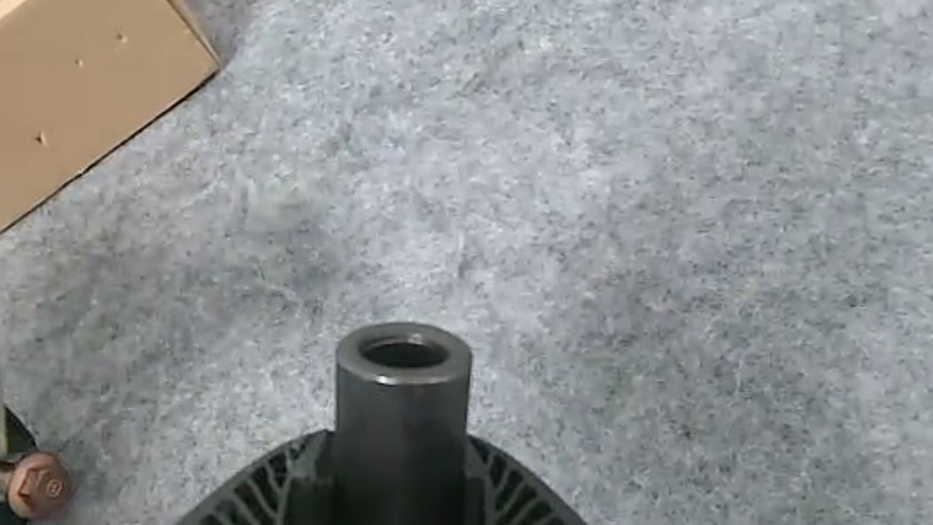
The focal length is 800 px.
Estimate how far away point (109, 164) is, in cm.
30.7
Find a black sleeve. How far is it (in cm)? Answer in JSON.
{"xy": [403, 433], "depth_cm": 11.3}
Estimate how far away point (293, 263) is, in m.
0.269
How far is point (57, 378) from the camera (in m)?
0.276
